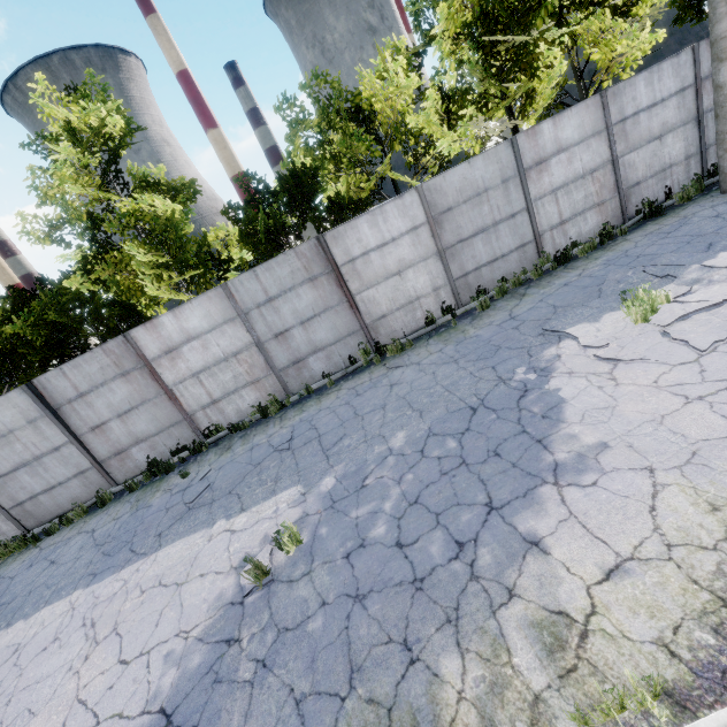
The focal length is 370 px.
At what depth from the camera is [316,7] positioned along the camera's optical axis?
6387 centimetres

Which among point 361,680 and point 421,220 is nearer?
point 361,680

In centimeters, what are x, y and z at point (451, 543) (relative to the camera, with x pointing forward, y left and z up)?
(447, -107, -219)

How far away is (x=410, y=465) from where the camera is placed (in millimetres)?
6047

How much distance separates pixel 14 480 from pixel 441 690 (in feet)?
41.6

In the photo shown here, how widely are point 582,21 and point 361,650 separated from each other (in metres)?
22.0

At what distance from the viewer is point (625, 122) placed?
10462 mm

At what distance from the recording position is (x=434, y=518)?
16.1ft

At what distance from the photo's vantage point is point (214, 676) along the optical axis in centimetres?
432

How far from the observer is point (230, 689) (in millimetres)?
4102

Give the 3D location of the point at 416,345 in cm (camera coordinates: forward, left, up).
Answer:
(1023, -148, 50)

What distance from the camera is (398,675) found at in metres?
3.50

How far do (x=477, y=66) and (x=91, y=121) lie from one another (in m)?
11.0

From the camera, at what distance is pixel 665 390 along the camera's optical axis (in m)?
5.06

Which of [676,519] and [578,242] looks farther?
[578,242]

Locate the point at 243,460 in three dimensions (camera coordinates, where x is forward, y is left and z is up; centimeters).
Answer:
(884, 289, -233)

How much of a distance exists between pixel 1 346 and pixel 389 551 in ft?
50.5

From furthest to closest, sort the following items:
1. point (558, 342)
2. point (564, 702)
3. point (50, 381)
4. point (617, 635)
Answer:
point (50, 381)
point (558, 342)
point (617, 635)
point (564, 702)

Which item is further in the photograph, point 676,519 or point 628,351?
point 628,351

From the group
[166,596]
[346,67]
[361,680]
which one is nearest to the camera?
[361,680]

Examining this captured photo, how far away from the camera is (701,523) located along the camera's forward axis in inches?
138

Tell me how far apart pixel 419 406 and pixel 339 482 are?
87.1 inches

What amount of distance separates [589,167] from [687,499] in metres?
10.4
